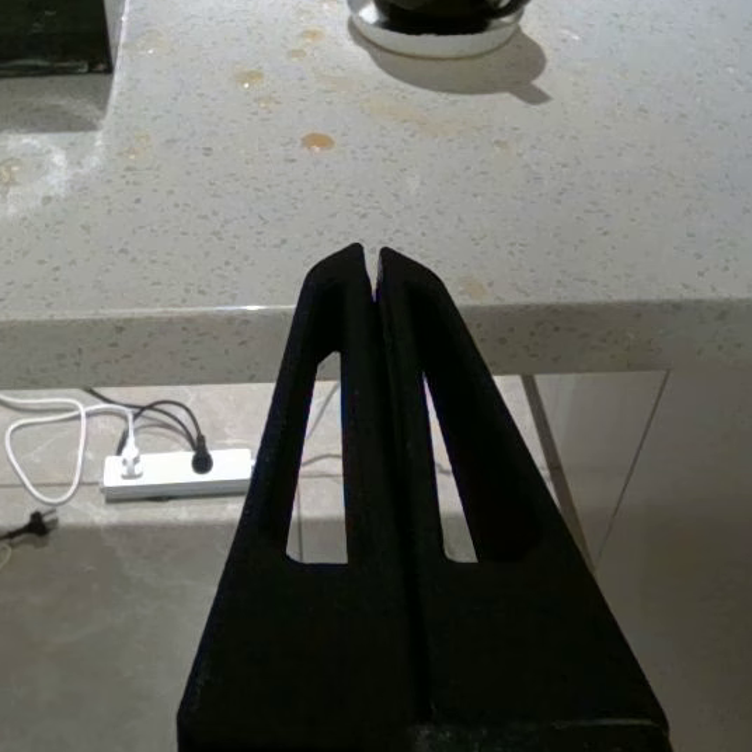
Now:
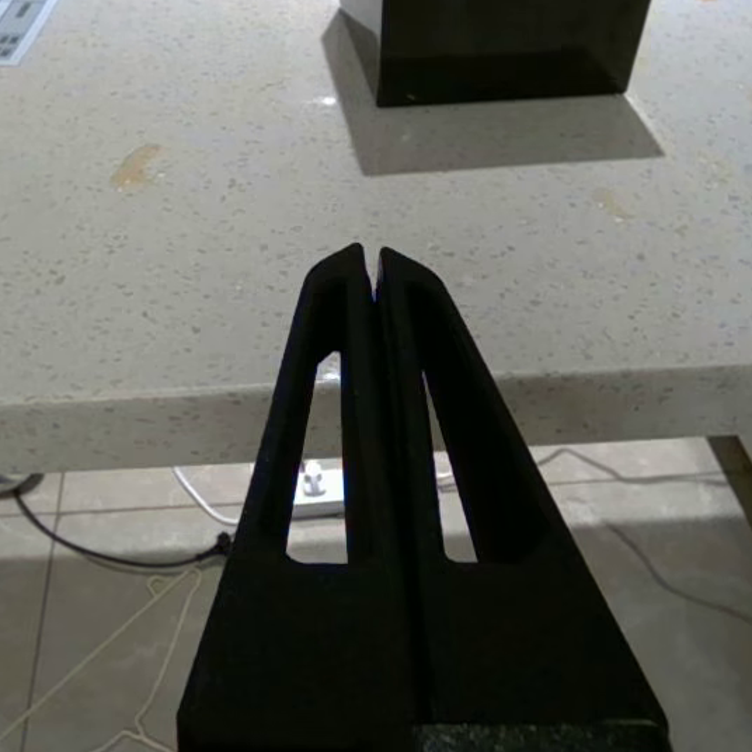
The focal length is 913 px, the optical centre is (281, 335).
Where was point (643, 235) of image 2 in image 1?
[12, 200]
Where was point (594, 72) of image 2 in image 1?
[65, 52]
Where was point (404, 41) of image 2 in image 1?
out of view
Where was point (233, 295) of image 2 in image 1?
out of view
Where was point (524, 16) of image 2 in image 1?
out of view
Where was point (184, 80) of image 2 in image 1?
out of view
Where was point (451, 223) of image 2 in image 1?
out of view
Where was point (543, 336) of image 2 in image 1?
out of view
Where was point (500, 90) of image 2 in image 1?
out of view
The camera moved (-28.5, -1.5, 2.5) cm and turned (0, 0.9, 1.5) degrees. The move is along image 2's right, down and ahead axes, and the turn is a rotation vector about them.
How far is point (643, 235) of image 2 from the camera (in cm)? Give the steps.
Same point in image 1: (12, 200)
Lens distortion: small
Corrected for the turn = (12, 200) rotated by (0, -0.9, -1.5) degrees = (-7, 207)
Disparity in x = -7 − 643 = -650 px
Pixels from centre = -7 − 281 = -288 px
Depth = (focal length × move right − pixels from centre × move ahead) ÷ disparity = (913 × (-28.5) − (-288) × 2.5) ÷ (-650) = (-26020.5 − (-720)) ÷ (-650) = -25300.5 ÷ (-650) = 38.9 cm
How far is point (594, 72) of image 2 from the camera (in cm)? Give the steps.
Same point in image 1: (65, 52)
Lens distortion: small
Corrected for the turn = (65, 52) rotated by (0, -0.9, -1.5) degrees = (42, 57)
Disparity in x = 42 − 594 = -552 px
Pixels from centre = 42 − 281 = -239 px
Depth = (focal length × move right − pixels from centre × move ahead) ÷ disparity = (913 × (-28.5) − (-239) × 2.5) ÷ (-552) = (-26020.5 − (-597.5)) ÷ (-552) = -25423 ÷ (-552) = 46.1 cm
